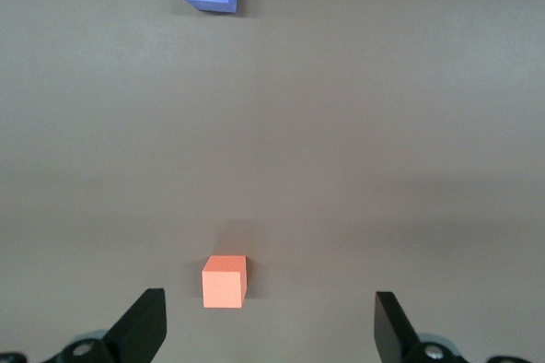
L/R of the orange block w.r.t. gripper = left
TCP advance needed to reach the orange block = 14.9 in
